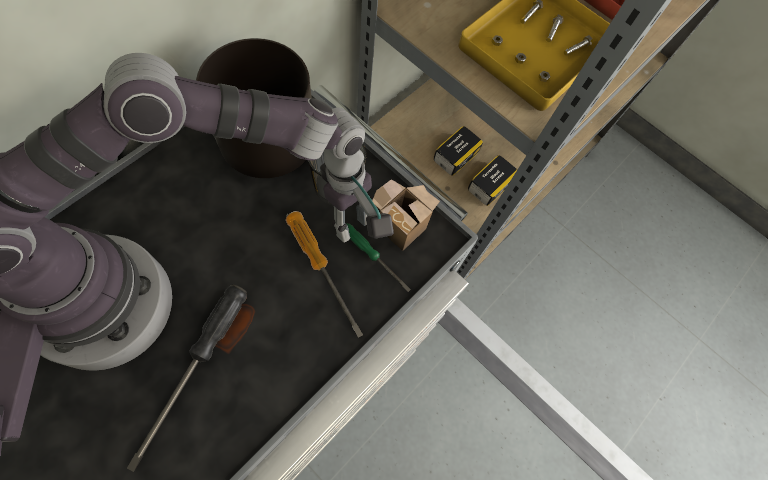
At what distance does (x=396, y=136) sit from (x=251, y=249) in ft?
2.338

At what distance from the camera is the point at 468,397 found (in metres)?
1.588

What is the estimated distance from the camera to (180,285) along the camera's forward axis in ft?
2.240

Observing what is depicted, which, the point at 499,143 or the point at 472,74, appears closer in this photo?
the point at 472,74

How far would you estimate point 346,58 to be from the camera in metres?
1.070

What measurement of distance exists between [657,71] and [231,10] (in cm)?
131.2

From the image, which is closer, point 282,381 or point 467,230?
point 282,381

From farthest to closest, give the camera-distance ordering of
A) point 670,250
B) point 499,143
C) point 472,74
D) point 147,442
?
point 670,250 → point 499,143 → point 472,74 → point 147,442

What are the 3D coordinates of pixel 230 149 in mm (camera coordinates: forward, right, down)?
(699, -216, -128)

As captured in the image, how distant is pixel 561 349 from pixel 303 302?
124.6cm

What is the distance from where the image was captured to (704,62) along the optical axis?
1644 mm

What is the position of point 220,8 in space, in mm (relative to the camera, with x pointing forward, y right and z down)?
(721, -238, -337)

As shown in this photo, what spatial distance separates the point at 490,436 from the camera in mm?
1548

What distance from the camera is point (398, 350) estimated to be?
2.309 ft

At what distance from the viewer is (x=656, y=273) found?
5.927 ft

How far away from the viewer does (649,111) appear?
6.273 feet

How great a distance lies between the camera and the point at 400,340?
709mm

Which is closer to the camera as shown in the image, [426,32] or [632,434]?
[426,32]

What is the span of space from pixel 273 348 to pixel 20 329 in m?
0.278

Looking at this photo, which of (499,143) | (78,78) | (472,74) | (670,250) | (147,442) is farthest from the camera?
(670,250)

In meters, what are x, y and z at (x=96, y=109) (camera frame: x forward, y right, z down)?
(0.385, -0.223, -0.101)

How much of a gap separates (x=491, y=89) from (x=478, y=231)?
1.290 feet

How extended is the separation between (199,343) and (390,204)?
311mm
